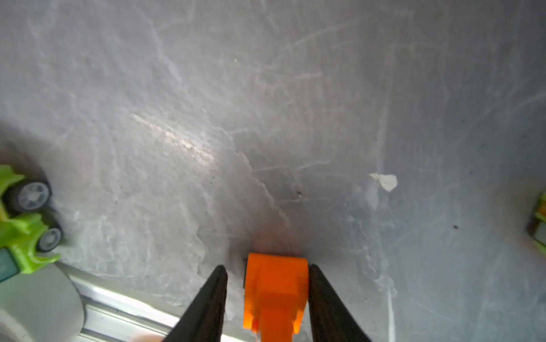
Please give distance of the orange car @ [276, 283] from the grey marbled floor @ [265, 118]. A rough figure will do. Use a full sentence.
The real-world distance between the orange car @ [276, 283] and the grey marbled floor @ [265, 118] is approximately 7 cm.
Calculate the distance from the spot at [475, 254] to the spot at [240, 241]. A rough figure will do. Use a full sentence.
The distance separating the spot at [475, 254] and the spot at [240, 241] is roughly 12 cm.
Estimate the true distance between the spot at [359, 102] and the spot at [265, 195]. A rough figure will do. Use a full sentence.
From the spot at [359, 102] to the spot at [265, 195] it is 5 cm.
